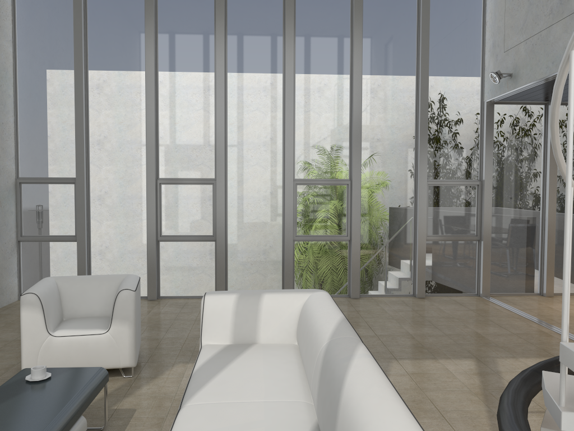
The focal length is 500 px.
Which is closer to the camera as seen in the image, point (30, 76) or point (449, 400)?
point (449, 400)

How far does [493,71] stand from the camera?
6.57m

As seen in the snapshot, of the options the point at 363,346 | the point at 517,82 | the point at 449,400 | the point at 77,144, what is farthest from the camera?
the point at 77,144

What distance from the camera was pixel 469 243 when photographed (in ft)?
22.8

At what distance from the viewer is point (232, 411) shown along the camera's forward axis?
94.6 inches

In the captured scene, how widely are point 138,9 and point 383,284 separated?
4.96 metres

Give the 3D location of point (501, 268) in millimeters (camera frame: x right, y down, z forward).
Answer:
(3029, 746, 7005)

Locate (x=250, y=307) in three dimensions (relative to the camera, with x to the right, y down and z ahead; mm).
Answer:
(-260, 663, 3575)

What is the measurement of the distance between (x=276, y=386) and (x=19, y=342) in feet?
10.7

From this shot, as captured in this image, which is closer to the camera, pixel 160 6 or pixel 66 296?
pixel 66 296

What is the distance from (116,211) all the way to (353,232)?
126 inches

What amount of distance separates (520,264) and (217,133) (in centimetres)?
460

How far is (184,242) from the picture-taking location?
674 centimetres

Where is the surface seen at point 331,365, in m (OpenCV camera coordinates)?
(0.20, 0.68, 2.25)

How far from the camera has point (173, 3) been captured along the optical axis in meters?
6.58

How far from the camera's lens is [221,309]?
140 inches

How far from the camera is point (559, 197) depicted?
7.00 metres

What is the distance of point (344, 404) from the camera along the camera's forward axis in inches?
72.8

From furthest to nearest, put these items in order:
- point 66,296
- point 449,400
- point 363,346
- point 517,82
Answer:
point 517,82
point 66,296
point 449,400
point 363,346

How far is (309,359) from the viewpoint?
2.72m

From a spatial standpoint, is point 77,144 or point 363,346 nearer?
point 363,346

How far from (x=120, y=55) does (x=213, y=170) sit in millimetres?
1943

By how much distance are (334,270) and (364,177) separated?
1.36 m
